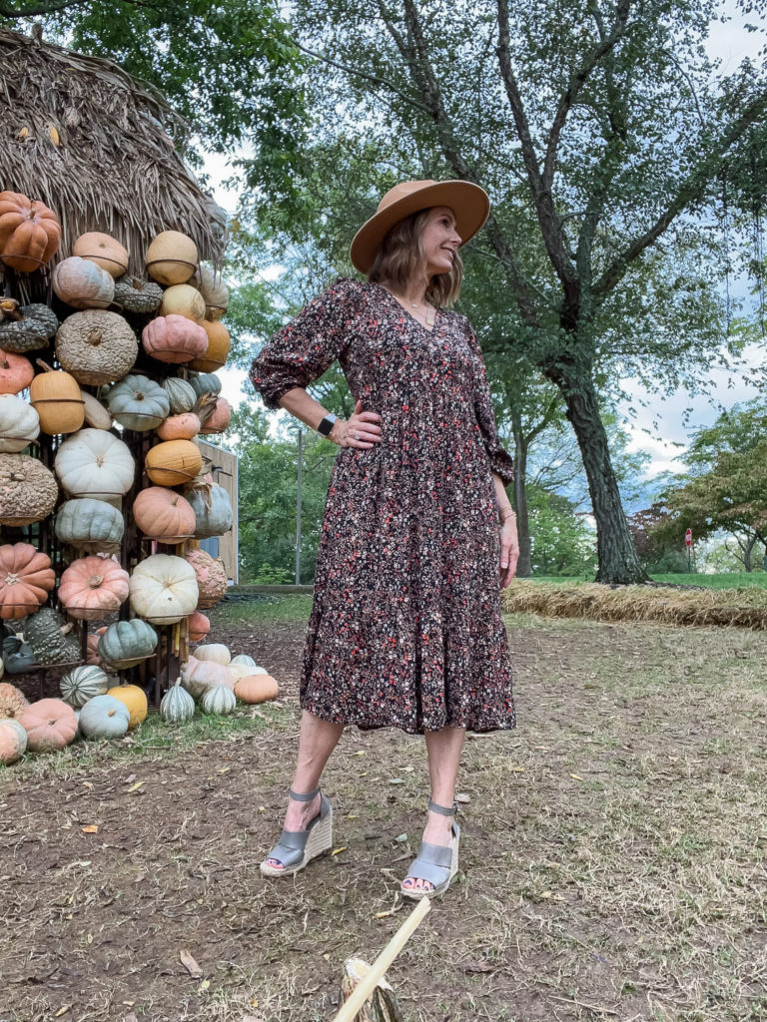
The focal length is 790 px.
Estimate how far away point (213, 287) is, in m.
4.121
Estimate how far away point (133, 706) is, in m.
3.699
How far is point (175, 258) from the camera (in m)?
3.838
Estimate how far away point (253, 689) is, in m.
4.215
